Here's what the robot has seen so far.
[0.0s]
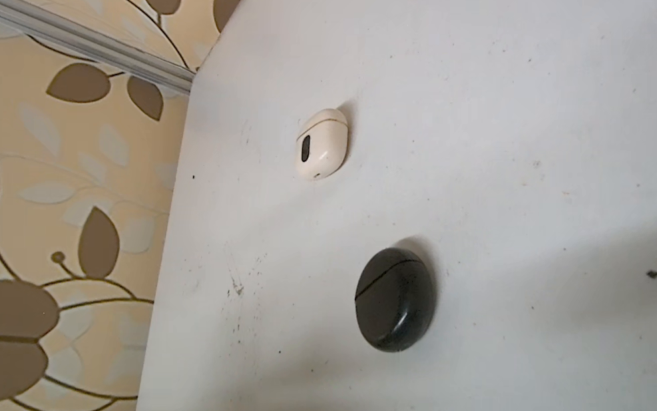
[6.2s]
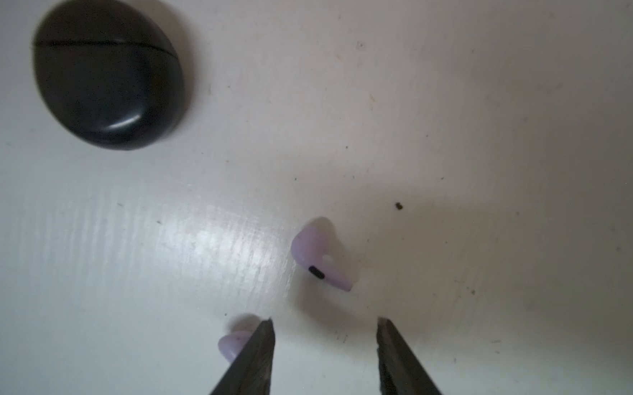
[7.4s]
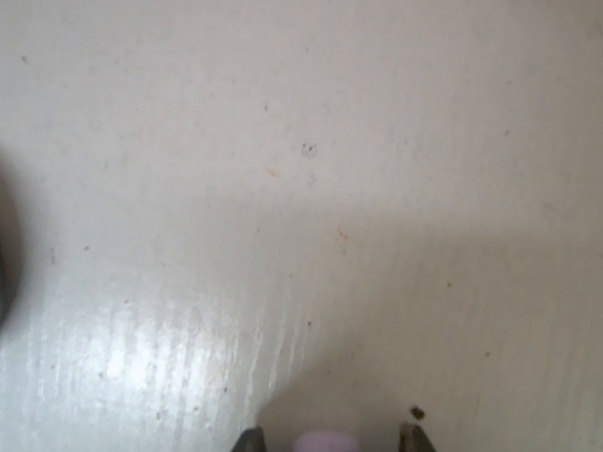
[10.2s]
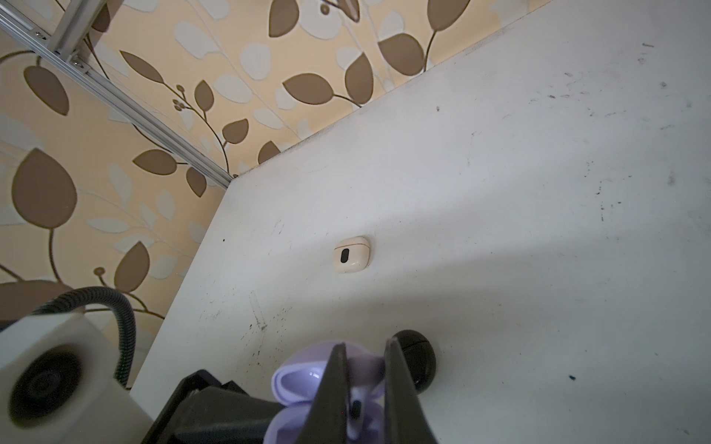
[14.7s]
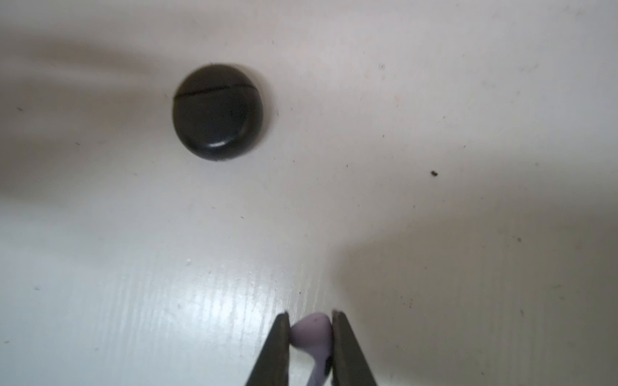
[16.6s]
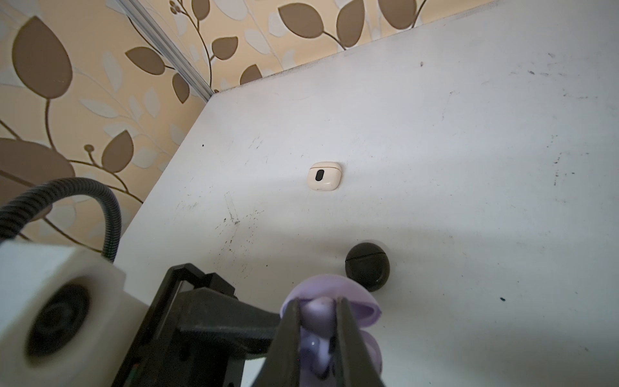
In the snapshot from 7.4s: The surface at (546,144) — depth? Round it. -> around 0.09 meters
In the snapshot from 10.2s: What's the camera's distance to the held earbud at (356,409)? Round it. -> around 0.08 meters
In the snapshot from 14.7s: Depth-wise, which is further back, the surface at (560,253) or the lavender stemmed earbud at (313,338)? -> the surface at (560,253)
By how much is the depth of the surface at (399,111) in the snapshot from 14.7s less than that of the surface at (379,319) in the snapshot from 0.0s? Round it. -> 0.09 meters
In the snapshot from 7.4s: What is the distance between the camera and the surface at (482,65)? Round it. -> around 0.09 meters
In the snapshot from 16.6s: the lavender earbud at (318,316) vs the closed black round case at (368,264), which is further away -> the closed black round case
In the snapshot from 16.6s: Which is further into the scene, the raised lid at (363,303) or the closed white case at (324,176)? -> the closed white case
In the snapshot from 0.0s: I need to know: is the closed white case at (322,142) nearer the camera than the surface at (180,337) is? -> yes
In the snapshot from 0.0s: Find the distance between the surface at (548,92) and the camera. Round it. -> around 0.19 meters
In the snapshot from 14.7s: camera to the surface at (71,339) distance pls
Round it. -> around 0.15 meters
